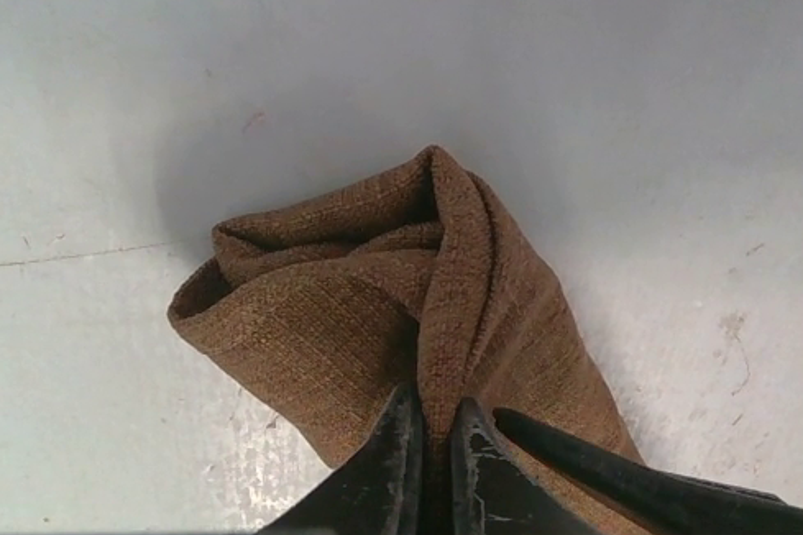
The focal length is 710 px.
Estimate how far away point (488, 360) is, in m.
0.15
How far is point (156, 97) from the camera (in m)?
0.15
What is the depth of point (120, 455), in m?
0.20
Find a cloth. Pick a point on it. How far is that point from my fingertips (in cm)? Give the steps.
Where the fingertips would meet: pixel (442, 407), depth ≈ 14.9 cm
Cloth: pixel (381, 286), depth ≈ 14.0 cm
Ahead = object depth - fingertip depth = 14.0 - 14.9 = -0.9 cm
Right of the fingertips ≈ -1.2 cm
Down from the fingertips ≈ -2.5 cm
Straight-line distance = sqrt(ahead^2 + right^2 + down^2) = sqrt((-0.9)^2 + (-1.2)^2 + (-2.5)^2) = 2.9 cm
